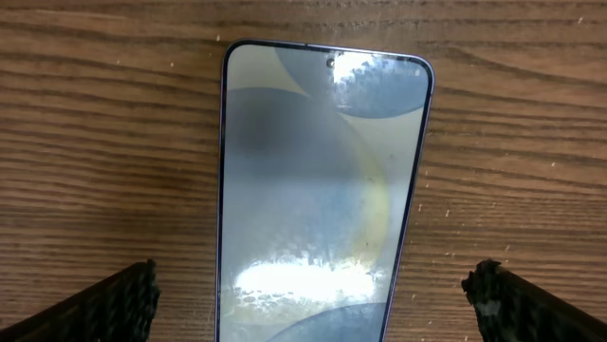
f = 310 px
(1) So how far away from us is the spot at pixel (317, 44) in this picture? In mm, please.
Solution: 114
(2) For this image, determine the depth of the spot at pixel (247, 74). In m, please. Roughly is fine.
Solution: 0.12
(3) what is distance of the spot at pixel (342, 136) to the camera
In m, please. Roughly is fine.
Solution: 0.12
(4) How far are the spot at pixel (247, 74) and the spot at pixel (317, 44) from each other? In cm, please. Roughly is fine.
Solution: 3
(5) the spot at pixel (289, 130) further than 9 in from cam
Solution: no
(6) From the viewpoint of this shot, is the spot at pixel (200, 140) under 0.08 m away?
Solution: no
